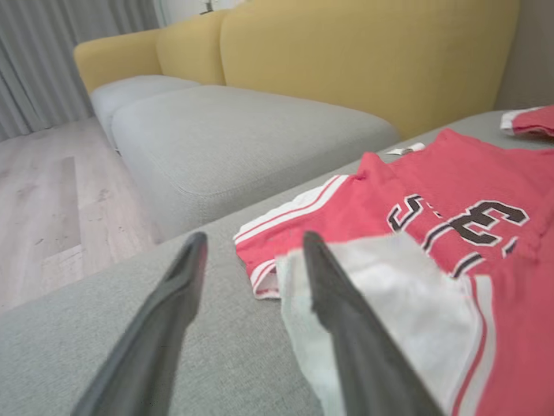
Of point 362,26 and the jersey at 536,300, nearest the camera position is the jersey at 536,300.
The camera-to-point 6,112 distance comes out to two hundred thirty-eight centimetres.
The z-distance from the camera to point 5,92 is two hundred thirty-three centimetres.
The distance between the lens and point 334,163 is fifty-eight centimetres.
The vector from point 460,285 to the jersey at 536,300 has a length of five centimetres.
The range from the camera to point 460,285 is eighteen centimetres.
